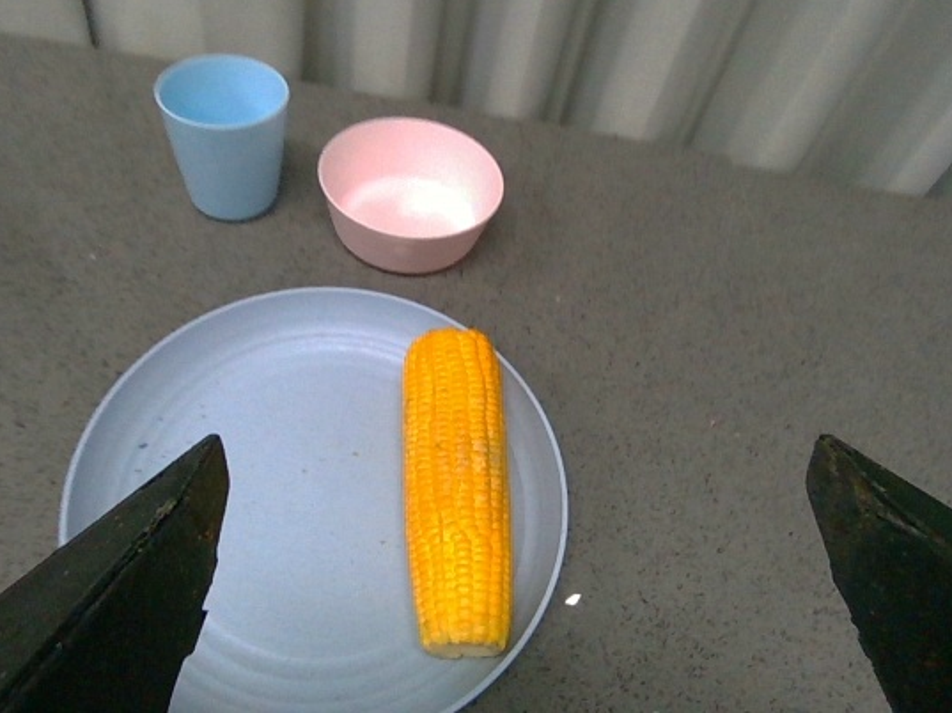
Question: How much lateral travel brings the tool tip in line with the corn, in inches?
Answer: 0.2 inches to the left

Question: For this image, determine the depth of the corn. Give it in inches.
Answer: 12.0 inches

